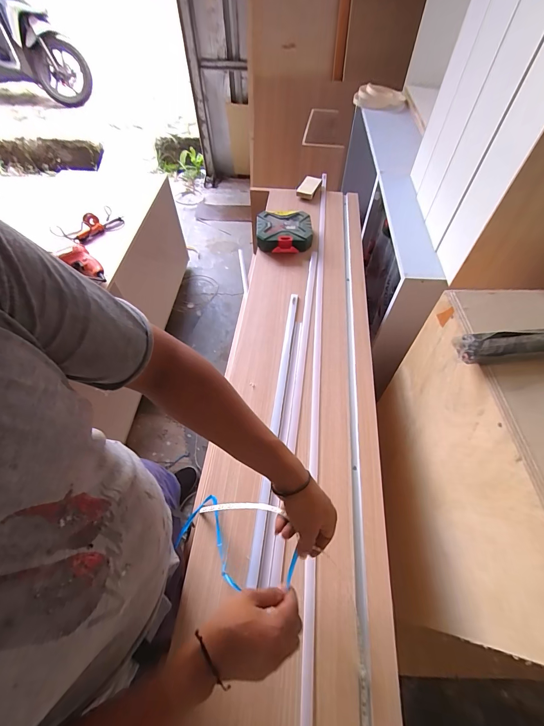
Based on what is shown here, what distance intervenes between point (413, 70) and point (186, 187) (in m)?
1.603

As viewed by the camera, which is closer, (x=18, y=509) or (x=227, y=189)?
(x=18, y=509)

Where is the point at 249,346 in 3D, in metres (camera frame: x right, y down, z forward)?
(-0.053, -0.040, 0.750)

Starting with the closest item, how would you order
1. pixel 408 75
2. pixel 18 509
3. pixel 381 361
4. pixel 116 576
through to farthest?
pixel 18 509, pixel 116 576, pixel 381 361, pixel 408 75

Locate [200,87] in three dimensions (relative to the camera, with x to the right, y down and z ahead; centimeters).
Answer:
(-44.1, -169.4, 191.7)

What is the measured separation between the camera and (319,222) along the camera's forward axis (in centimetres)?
107.6

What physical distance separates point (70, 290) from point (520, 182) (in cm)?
73.0

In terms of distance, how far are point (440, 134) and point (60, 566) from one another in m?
1.170

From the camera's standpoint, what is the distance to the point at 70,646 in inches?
8.67

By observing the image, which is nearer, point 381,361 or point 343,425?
point 343,425

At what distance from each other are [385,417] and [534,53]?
0.733 m

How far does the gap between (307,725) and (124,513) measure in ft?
1.270

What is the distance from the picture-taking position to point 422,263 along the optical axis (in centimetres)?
82.2

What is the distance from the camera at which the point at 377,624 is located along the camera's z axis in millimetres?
468

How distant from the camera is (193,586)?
0.466 meters

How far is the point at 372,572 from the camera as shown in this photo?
506 mm

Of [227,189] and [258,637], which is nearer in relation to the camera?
[258,637]

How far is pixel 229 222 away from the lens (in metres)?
2.137

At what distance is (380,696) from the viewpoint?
43.1 cm

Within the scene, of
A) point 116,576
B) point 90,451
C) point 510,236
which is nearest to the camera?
point 90,451

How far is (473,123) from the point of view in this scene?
2.430ft

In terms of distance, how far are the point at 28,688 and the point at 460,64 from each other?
1.266 m

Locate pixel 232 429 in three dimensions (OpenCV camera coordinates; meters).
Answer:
(-0.048, 0.081, 0.380)
